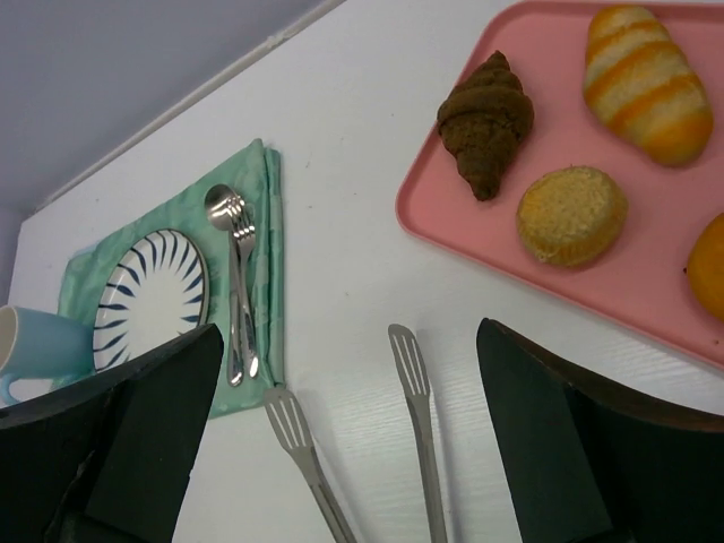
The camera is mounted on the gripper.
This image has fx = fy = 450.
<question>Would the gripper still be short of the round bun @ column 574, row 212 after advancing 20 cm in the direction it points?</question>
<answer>Nope.</answer>
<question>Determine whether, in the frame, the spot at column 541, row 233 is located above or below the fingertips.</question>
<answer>Above.</answer>
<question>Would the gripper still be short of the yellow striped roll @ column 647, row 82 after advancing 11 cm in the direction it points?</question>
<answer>Yep.</answer>
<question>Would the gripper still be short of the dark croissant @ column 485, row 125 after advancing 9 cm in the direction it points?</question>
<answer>Yep.</answer>
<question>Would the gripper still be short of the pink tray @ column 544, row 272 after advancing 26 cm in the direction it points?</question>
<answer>Nope.</answer>
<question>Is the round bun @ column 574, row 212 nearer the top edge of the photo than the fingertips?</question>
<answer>Yep.</answer>
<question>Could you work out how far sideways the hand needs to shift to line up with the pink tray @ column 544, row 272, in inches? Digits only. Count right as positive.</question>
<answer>5.1</answer>
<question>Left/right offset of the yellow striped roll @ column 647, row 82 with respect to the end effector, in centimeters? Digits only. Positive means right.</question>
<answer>17.9</answer>
